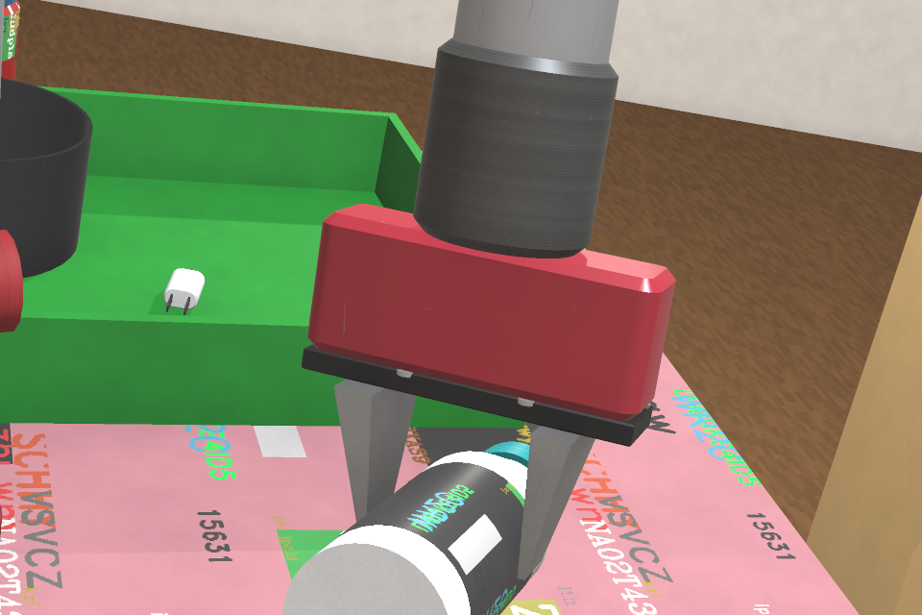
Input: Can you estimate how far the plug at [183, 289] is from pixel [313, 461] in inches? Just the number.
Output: 8.2
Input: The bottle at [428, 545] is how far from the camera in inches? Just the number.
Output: 16.3
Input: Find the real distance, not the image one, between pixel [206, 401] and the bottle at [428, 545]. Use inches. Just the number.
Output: 27.6
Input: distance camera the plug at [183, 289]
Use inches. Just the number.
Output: 48.5
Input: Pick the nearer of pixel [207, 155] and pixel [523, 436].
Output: pixel [523, 436]
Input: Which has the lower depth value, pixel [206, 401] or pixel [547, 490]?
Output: pixel [547, 490]
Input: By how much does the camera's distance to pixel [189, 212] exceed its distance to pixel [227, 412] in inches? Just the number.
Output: 11.2
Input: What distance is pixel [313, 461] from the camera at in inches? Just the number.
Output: 43.0
